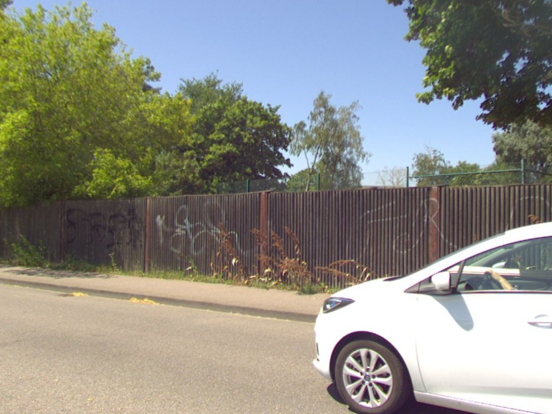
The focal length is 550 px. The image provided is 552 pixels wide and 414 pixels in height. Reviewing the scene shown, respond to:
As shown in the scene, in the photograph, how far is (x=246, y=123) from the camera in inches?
2696

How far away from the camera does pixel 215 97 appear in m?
70.4

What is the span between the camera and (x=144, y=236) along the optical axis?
14927 millimetres

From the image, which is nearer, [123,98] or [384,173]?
[384,173]

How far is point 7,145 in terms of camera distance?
14510mm

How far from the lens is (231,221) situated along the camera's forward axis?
13.0m

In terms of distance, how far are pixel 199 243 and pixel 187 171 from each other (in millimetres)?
43741

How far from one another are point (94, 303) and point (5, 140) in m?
5.70

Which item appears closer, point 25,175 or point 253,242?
point 253,242

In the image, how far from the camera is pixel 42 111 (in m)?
16.1

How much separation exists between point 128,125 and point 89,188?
2.13 meters

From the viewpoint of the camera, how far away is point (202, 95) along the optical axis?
70.2 meters

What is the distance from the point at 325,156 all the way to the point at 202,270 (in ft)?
221

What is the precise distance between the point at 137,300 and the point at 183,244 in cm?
300

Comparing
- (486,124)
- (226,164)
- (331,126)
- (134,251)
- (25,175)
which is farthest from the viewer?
(331,126)

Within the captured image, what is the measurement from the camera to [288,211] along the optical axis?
12036 millimetres

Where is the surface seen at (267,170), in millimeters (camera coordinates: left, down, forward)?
(1033, -4261, 64820)

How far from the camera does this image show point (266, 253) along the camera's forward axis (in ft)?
40.1

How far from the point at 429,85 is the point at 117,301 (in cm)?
1042

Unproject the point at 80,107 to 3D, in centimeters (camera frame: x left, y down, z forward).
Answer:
(684, -339, 1937)

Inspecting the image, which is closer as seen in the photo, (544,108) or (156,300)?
(156,300)

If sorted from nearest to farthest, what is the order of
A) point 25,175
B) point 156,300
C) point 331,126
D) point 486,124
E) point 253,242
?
1. point 156,300
2. point 253,242
3. point 25,175
4. point 486,124
5. point 331,126

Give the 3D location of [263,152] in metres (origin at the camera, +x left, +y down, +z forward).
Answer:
(1.48, -6.22, 64.55)
